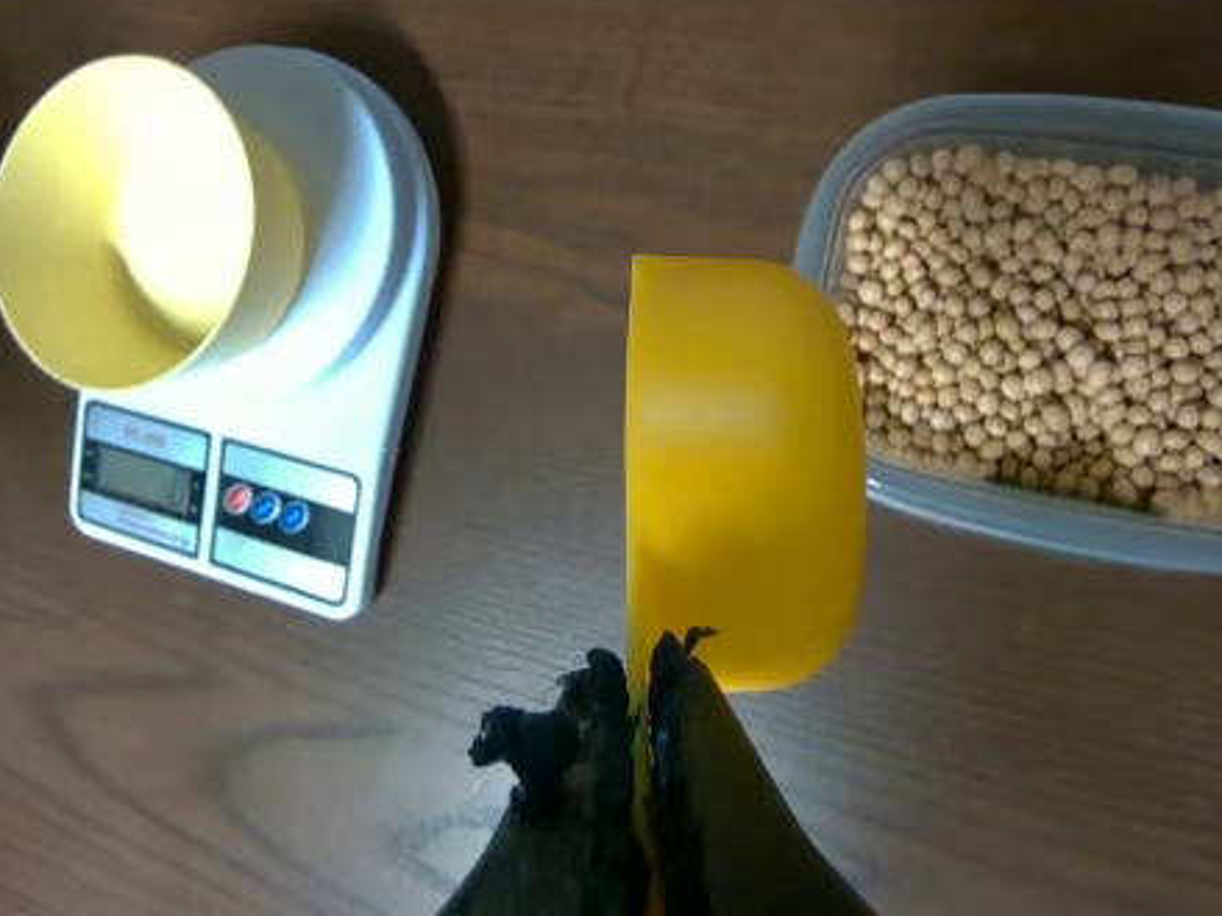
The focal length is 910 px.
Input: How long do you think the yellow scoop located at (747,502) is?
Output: 2.2 in
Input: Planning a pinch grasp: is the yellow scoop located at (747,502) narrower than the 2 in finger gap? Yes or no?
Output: Yes
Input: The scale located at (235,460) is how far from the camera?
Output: 14.6 in
